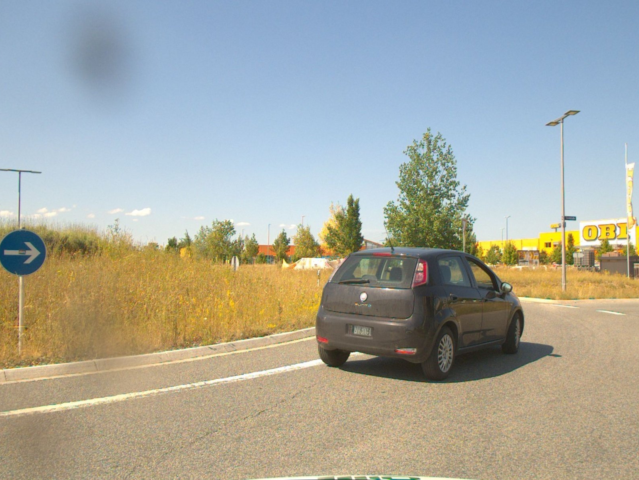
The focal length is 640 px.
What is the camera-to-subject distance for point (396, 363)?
7.01m

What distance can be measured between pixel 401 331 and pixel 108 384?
3.22 m

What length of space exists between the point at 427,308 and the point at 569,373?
7.23 ft

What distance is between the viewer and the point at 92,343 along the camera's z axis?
8.90 m

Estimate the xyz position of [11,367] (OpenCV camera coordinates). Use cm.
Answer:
(-386, 152, 818)

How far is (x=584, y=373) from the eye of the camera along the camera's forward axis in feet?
25.5

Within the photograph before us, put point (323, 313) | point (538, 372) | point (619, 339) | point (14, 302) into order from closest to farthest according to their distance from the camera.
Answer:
point (323, 313) < point (538, 372) < point (14, 302) < point (619, 339)

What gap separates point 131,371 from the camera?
769 cm

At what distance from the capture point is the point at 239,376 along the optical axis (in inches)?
296

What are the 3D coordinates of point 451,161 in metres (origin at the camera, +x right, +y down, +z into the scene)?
(10.13, -5.76, 49.07)

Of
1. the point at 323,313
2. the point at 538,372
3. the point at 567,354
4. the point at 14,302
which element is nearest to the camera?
the point at 323,313

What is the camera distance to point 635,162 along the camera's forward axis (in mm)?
43873

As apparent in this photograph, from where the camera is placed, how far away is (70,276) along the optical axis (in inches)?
482

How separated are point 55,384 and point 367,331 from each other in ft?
11.1

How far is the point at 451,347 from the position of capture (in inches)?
295

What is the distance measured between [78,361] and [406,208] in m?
42.5

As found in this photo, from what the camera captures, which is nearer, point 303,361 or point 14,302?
point 303,361

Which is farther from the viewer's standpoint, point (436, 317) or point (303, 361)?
point (303, 361)

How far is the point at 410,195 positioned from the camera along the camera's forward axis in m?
49.9

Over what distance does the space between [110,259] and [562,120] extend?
61.7 feet

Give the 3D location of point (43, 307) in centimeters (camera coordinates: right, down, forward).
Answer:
(-435, 100, 1028)

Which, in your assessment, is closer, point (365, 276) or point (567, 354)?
point (365, 276)

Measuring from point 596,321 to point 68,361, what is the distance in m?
11.2
